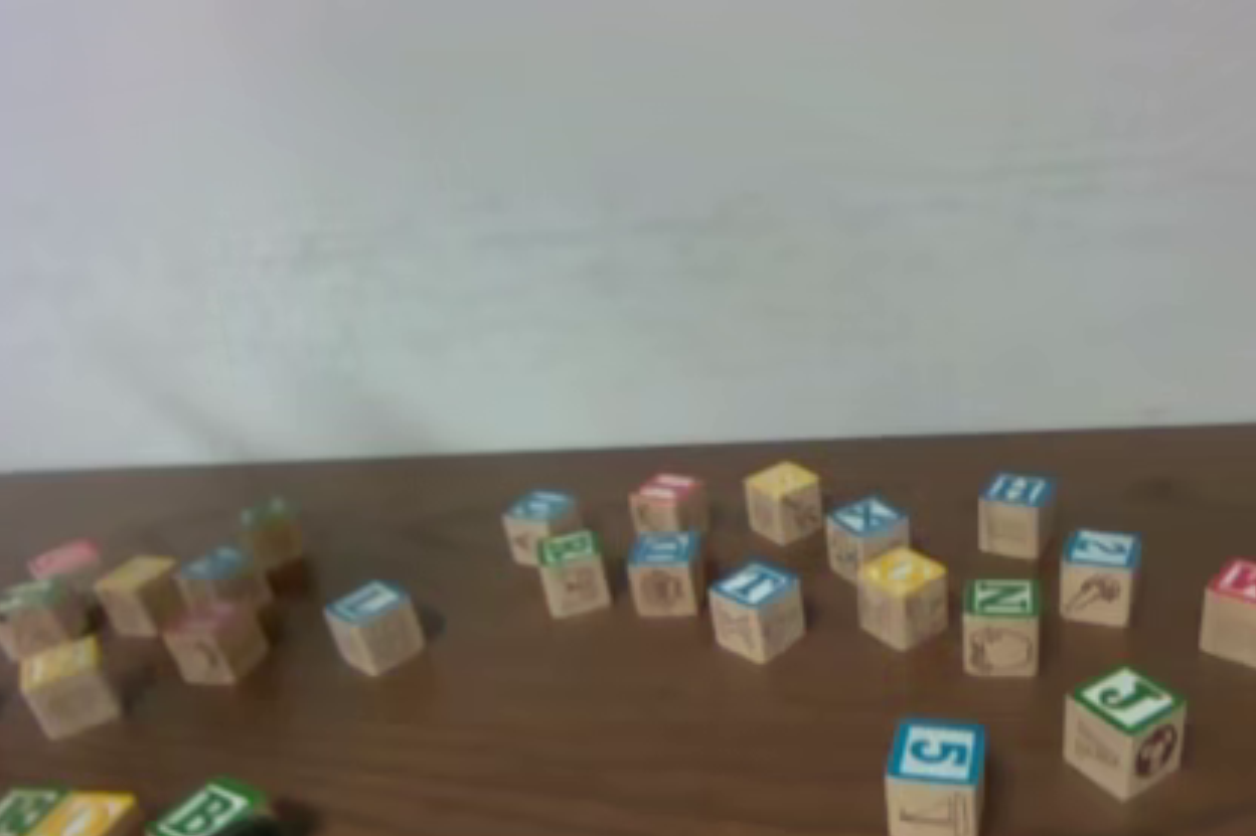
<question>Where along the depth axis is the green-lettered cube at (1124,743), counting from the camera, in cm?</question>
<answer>Approximately 33.1 centimeters.</answer>
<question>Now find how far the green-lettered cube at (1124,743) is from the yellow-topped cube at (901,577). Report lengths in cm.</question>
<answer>Roughly 12.6 centimeters in a straight line.</answer>
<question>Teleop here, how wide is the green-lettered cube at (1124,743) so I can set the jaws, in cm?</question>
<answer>4.5 centimeters wide.</answer>
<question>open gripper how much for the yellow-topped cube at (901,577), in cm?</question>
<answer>roughly 3.7 centimeters</answer>
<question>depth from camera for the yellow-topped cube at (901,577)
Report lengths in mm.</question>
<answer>It's about 427 millimeters away.</answer>
